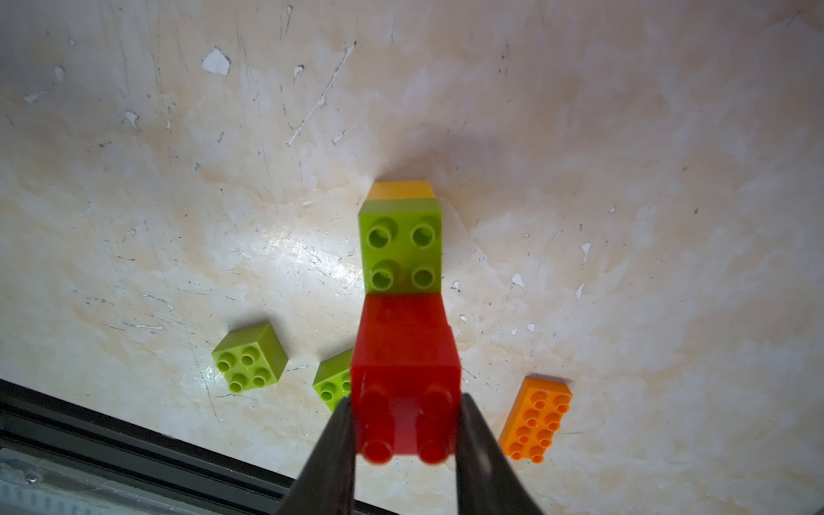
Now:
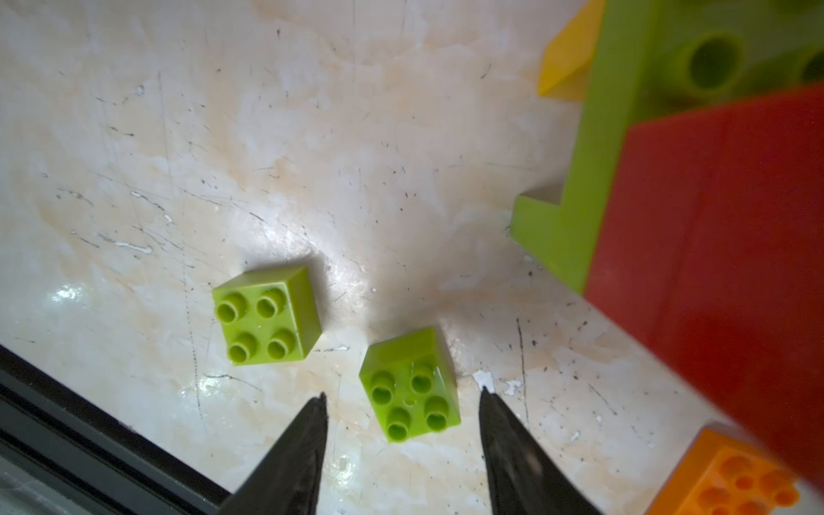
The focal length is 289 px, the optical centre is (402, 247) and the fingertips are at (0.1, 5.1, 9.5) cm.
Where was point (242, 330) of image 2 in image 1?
[235, 372]
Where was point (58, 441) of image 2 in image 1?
[120, 454]
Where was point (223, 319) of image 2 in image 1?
[222, 370]
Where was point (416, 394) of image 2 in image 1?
[345, 392]
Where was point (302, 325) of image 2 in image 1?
[272, 362]
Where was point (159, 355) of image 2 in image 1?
[181, 389]
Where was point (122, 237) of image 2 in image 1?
[140, 322]
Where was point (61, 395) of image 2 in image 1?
[116, 425]
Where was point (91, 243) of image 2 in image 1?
[118, 328]
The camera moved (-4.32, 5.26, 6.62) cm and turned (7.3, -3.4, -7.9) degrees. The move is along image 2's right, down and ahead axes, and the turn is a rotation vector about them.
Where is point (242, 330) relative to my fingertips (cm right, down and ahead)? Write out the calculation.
Match in image 1: (235, 372)
Lens distortion: small, but non-square pixels can throw off triangulation
Depth ≈ 11.4 cm
Right of the camera ≈ -6.3 cm
Down from the camera ≈ 3.1 cm
From the fingertips = (right, down, depth) - fingertips = (-6.3, 3.1, 11.4) - (0.1, 5.1, 9.5) = (-6.4, -2.0, 1.9) cm
Is that point where the fingertips would close? no
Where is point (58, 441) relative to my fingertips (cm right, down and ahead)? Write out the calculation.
Match in image 1: (120, 454)
Lens distortion: small, but non-square pixels can throw off triangulation
Depth ≈ 16.3 cm
Right of the camera ≈ -19.4 cm
Down from the camera ≈ 10.3 cm
From the fingertips = (right, down, depth) - fingertips = (-19.4, 10.3, 16.3) - (0.1, 5.1, 9.5) = (-19.5, 5.2, 6.8) cm
Is that point where the fingertips would close? no
